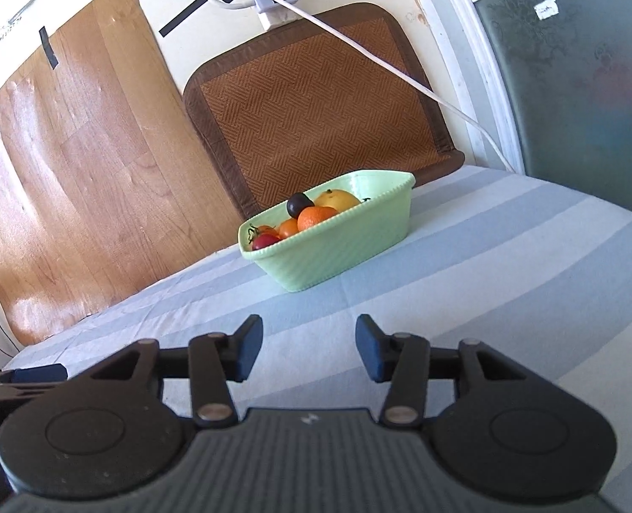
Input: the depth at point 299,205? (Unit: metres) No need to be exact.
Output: 0.29 m.
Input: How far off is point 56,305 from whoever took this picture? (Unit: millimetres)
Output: 560 mm.
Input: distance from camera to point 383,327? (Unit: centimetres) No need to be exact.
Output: 20 cm.
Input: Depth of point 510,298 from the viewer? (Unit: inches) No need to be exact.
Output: 6 in.
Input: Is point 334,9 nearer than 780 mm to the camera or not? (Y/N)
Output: Y.
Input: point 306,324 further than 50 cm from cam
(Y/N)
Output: N.
